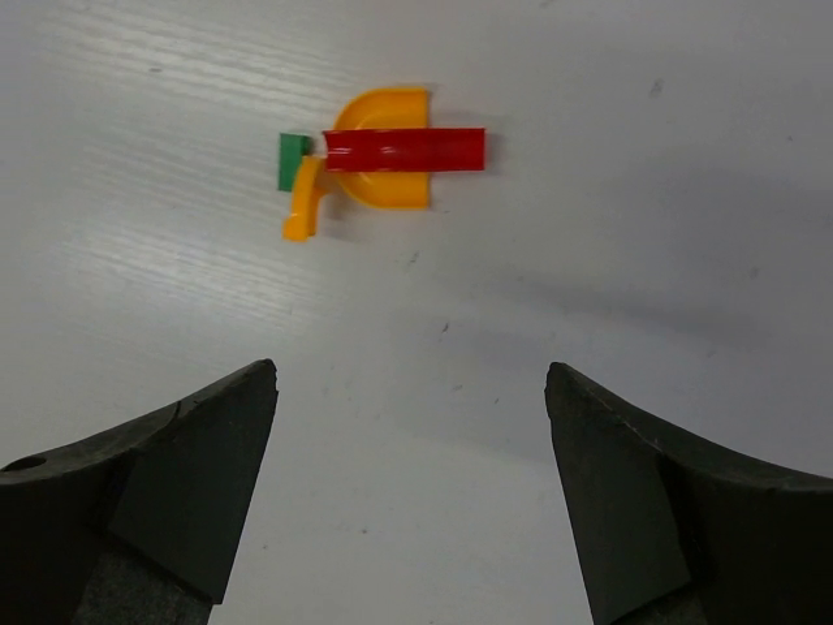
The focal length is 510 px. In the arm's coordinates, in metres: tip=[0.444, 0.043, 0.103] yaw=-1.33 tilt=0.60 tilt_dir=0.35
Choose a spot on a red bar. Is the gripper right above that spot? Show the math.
Red bar: at (400, 149)
Spot straight below the gripper: (431, 298)
Offset right in the image ≈ -0.010 m
Offset up in the image ≈ 0.064 m
Image right, in the arm's axes = (cos(yaw), sin(yaw)) = (cos(-1.33), sin(-1.33)) = (0.238, -0.971)
Image up, in the arm's axes = (-sin(yaw), cos(yaw)) = (0.971, 0.238)
Move = offset right × image right + offset up × image up = -0.010 × (0.238, -0.971) + 0.064 × (0.971, 0.238) = (0.060, 0.025) m
Goal = tip + move = (0.444, 0.043) + (0.060, 0.025) = (0.504, 0.068) m
Length of the move = √(0.060² + 0.025²) = 0.065 m
Lined up (within 0.02 m)? 0.065 ≥ 0.02, so no
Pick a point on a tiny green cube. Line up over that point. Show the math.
Tiny green cube: at (293, 146)
Spot straight below the gripper: (431, 298)
Offset right in the image ≈ -0.057 m
Offset up in the image ≈ 0.065 m
Image right, in the arm's axes = (cos(yaw), sin(yaw)) = (cos(-1.33), sin(-1.33)) = (0.238, -0.971)
Image up, in the arm's axes = (-sin(yaw), cos(yaw)) = (0.971, 0.238)
Move = offset right × image right + offset up × image up = -0.057 × (0.238, -0.971) + 0.065 × (0.971, 0.238) = (0.050, 0.071) m
Goal = tip + move = (0.444, 0.043) + (0.050, 0.071) = (0.494, 0.114) m
Length of the move = √(0.050² + 0.071²) = 0.087 m
Lined up before the move (within 0.02 m)? 0.087 ≥ 0.02, so no
